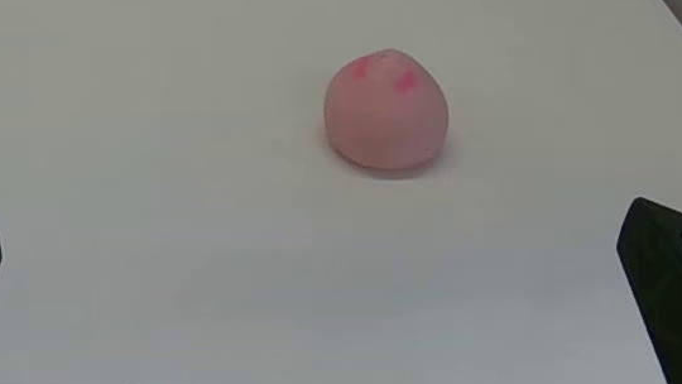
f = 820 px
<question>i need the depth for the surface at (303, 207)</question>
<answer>38.1 cm</answer>
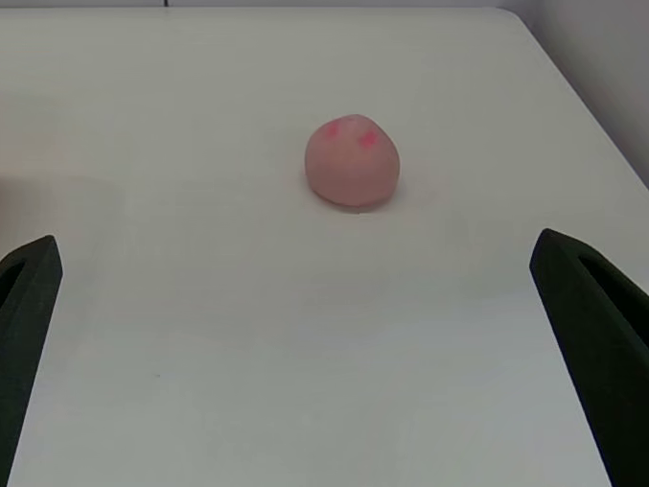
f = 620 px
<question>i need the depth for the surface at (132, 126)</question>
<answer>46.3 cm</answer>
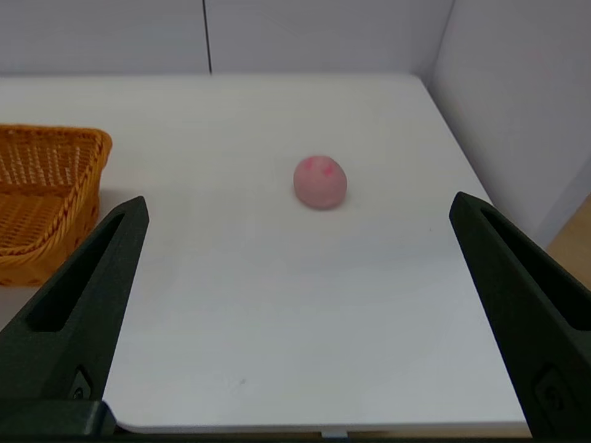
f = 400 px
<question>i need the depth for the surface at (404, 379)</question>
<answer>32.5 cm</answer>
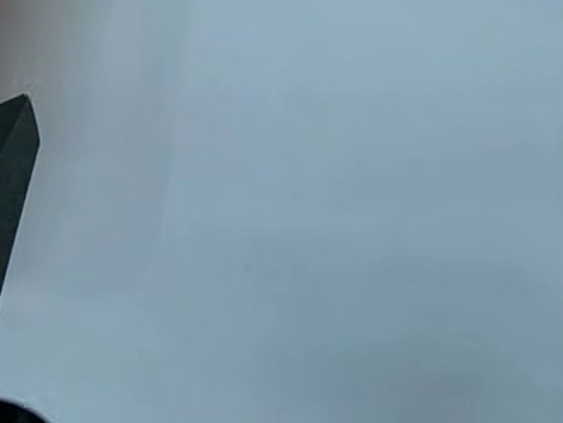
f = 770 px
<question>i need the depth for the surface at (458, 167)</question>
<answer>33.8 cm</answer>
